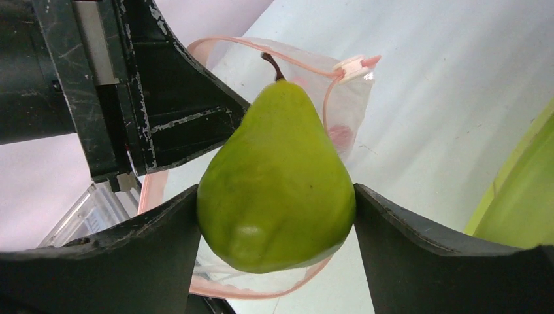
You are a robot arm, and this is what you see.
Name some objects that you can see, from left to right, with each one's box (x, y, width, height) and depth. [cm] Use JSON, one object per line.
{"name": "clear plastic container", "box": [39, 183, 101, 64], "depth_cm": 58.3}
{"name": "green bowl", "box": [464, 99, 90, 150], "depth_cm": 32.4}

